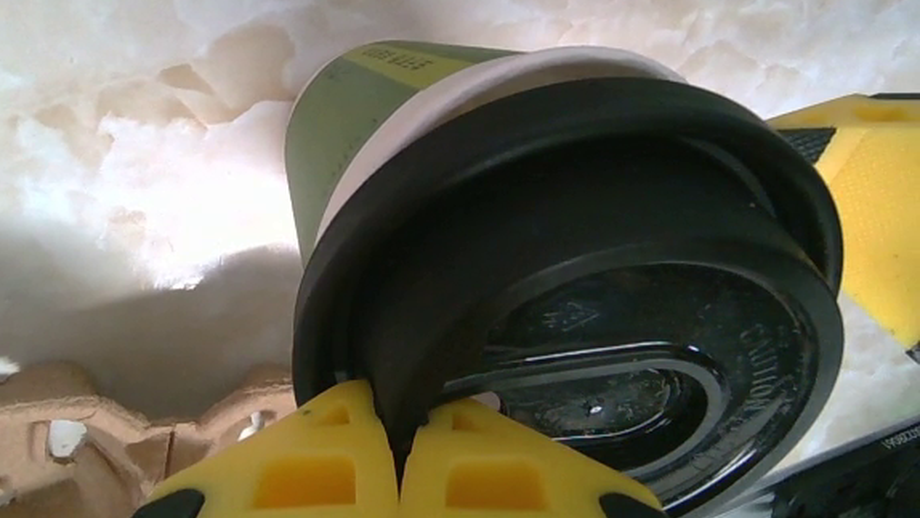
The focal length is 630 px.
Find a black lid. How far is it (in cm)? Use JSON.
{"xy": [608, 252], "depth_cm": 7.0}
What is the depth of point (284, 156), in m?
0.205
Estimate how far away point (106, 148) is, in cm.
18.7
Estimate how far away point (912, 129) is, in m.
0.122
